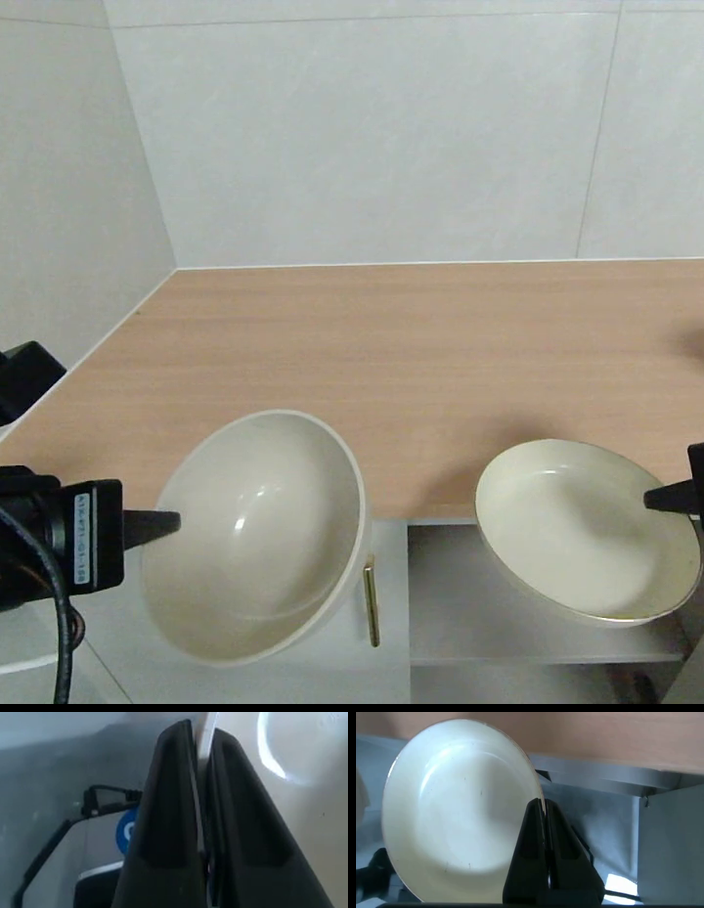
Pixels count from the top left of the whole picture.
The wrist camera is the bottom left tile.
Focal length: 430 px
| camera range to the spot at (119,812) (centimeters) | 73.6 |
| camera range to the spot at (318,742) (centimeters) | 17.2 |
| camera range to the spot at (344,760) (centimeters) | 17.8 |
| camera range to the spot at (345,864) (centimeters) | 17.7 |
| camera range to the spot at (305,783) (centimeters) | 17.6 |
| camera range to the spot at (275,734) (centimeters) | 16.3 |
